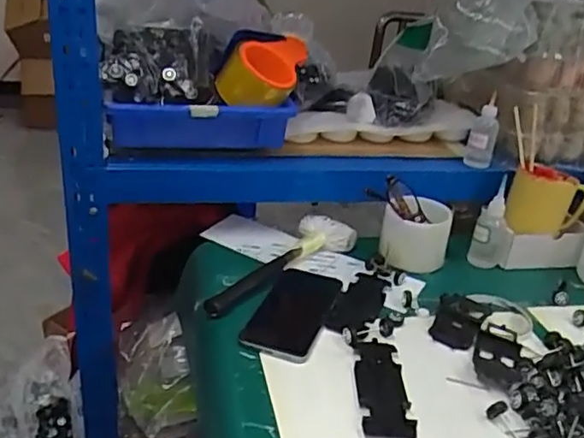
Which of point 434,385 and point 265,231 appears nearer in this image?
point 434,385

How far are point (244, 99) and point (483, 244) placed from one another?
37.9 centimetres

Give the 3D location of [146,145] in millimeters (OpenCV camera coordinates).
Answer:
(-186, -94, 748)

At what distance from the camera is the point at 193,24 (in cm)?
75.1

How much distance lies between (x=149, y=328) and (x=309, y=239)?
296 millimetres

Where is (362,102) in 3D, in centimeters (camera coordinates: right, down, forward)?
(10.6, -17.7, 89.0)

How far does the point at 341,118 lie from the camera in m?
0.91

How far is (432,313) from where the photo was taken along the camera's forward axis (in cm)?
68.2

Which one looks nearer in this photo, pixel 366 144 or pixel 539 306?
pixel 539 306

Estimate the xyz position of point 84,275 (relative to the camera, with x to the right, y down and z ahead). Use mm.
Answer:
(-276, 75, 777)

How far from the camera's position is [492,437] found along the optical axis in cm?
52.1

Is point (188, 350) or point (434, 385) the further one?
point (188, 350)

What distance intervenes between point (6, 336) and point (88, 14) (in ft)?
4.76

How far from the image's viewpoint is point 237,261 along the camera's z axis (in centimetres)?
79.4

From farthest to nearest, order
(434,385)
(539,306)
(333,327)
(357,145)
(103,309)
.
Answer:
1. (357,145)
2. (103,309)
3. (539,306)
4. (333,327)
5. (434,385)

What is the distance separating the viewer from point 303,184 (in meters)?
0.80

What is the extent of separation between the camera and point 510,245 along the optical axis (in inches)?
31.55

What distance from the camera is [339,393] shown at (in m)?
0.55

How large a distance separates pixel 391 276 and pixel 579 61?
416mm

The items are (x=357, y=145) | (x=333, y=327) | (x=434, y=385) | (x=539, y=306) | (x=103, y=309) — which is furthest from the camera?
(x=357, y=145)

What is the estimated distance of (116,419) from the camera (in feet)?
3.02

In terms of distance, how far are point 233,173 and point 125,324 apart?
0.947 feet

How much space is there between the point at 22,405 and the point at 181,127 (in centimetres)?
77.5
